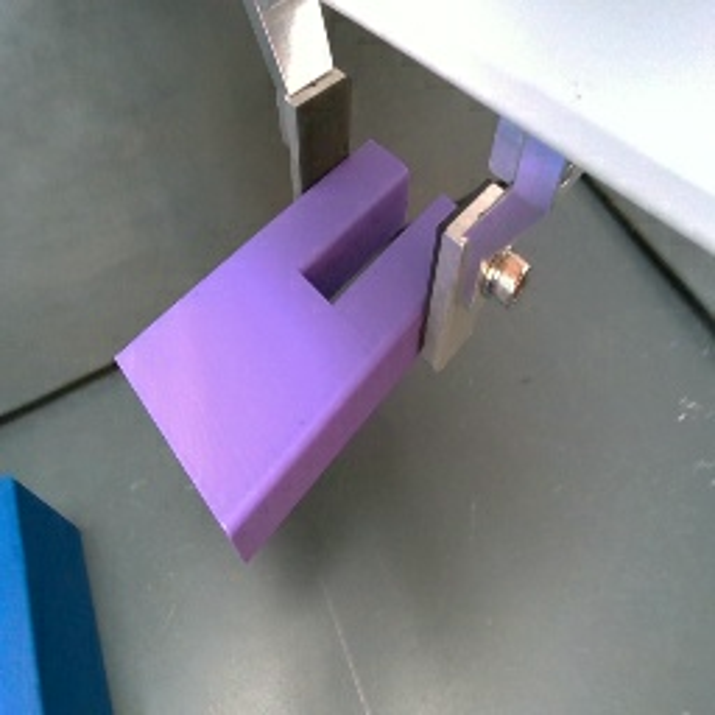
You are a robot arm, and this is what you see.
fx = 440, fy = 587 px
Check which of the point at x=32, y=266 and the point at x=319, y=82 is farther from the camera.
The farther one is the point at x=32, y=266.
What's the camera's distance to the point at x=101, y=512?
Somewhere near 205 mm.
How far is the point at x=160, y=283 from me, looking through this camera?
Looks like 232 mm.
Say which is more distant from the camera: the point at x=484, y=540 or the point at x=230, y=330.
The point at x=484, y=540, I'd say.
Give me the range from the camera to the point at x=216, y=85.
Looks like 224 mm.
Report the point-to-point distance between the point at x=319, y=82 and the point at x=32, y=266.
They're about 160 mm apart.
